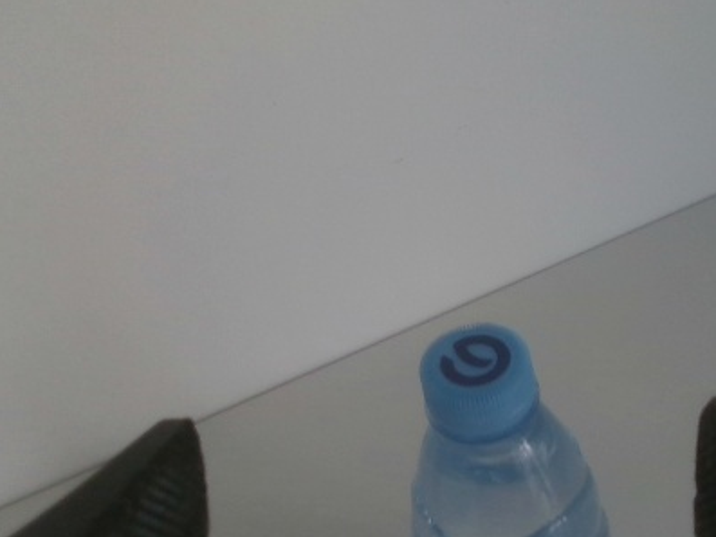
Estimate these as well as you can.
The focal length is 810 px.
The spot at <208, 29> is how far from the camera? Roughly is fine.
35 centimeters

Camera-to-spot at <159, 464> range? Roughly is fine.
10 centimeters

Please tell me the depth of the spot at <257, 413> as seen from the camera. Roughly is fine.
47 centimeters

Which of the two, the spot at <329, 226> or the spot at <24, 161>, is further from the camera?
the spot at <329, 226>

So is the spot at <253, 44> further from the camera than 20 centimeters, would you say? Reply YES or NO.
YES

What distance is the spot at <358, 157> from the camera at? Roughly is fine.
41 centimeters

